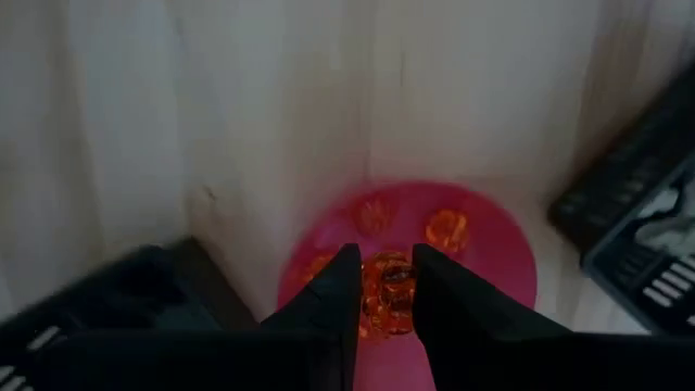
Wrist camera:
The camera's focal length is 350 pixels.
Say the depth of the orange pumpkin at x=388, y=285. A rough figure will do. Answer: The orange pumpkin at x=388, y=285 appears at a camera distance of 0.10m.
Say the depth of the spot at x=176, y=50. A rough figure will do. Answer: The spot at x=176, y=50 appears at a camera distance of 0.16m.
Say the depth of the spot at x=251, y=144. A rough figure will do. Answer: The spot at x=251, y=144 appears at a camera distance of 0.17m.
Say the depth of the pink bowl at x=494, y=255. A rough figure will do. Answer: The pink bowl at x=494, y=255 appears at a camera distance of 0.19m.
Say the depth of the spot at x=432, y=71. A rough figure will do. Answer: The spot at x=432, y=71 appears at a camera distance of 0.17m.
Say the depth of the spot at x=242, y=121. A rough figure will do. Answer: The spot at x=242, y=121 appears at a camera distance of 0.17m.
